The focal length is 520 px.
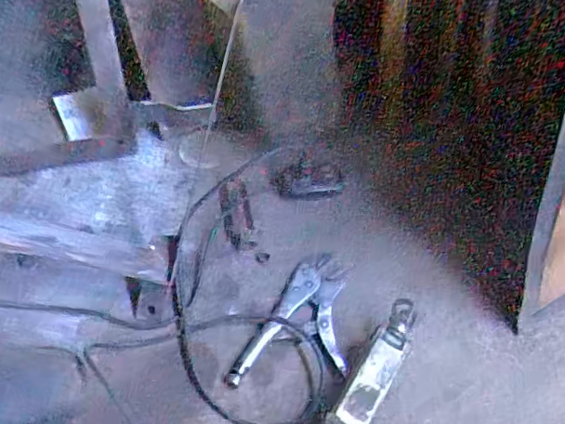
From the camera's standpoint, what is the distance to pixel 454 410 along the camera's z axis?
626 millimetres

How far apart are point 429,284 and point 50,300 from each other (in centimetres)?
48.5

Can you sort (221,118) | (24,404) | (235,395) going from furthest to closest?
1. (221,118)
2. (235,395)
3. (24,404)

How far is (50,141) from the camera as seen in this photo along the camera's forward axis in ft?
2.618

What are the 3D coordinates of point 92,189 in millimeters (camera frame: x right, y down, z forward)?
(-278, -33, 761)

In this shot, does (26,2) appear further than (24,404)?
Yes

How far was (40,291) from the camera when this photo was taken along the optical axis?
650 millimetres

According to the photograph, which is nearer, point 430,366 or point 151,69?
point 430,366

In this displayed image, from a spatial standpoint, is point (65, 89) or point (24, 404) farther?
point (65, 89)

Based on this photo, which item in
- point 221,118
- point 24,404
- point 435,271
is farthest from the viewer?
point 221,118

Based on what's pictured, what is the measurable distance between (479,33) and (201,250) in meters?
0.433

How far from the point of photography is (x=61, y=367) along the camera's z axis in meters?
0.567

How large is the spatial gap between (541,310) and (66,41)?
75.9 centimetres

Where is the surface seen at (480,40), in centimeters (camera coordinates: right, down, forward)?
(20.6, -17.8, 54.1)

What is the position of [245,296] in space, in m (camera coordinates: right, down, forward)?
(-0.048, 0.110, 0.680)

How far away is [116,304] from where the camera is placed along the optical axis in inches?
25.56

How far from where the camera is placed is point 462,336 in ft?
2.194

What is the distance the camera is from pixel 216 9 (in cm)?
60.8

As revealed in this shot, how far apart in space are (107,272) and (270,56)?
0.346 m

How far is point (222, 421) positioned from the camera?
59.7cm

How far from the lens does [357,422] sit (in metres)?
0.542

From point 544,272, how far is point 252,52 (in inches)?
18.48

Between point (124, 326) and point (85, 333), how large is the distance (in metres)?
0.049
